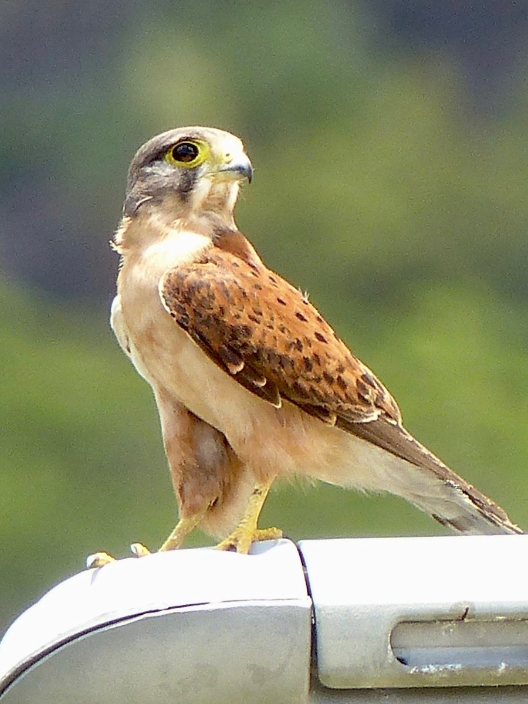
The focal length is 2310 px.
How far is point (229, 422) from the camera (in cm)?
79.4
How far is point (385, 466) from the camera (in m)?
0.82
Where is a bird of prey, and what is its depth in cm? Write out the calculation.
Pixel: (250, 362)
Edge pixels: (127, 179), (458, 531)
Size in the image = sqrt((458 - 127)^2 + (531 - 179)^2) = 483 px
Actual size ≈ 17.0 cm
Distance from the camera = focal length * actual size / size in the image = 2310 * 17.0 / 483 = 81.3 cm
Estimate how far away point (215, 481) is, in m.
0.80
